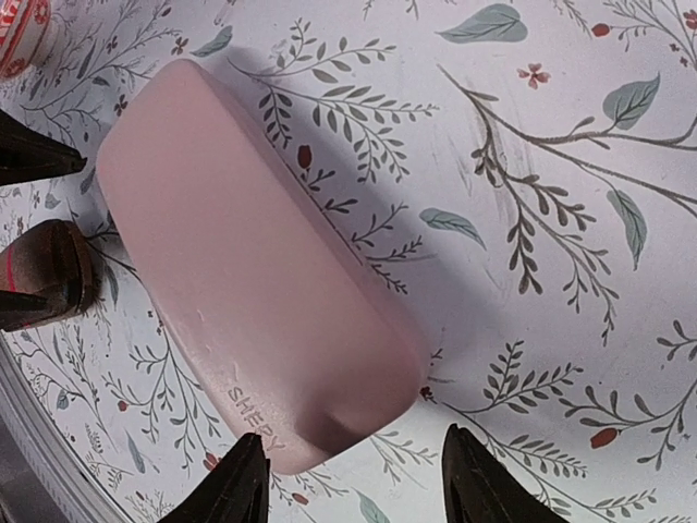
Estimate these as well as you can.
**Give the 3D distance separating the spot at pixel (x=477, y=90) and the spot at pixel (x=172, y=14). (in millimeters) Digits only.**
183

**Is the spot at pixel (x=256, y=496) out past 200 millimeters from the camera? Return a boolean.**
false

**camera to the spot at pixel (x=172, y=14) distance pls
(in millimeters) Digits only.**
172

